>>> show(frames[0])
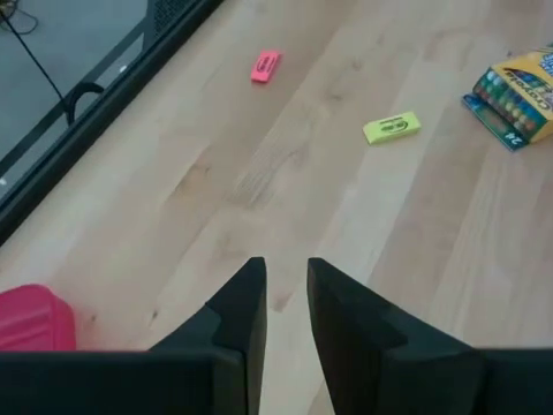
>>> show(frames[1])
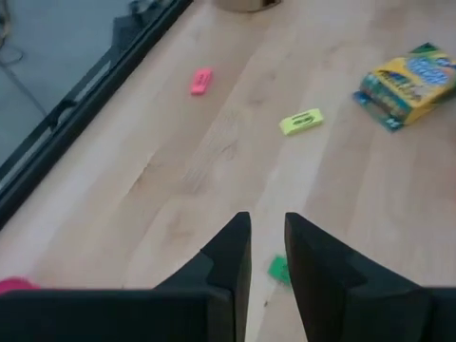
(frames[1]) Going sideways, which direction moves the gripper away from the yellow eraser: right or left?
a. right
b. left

b. left

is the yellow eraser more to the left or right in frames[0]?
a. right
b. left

a. right

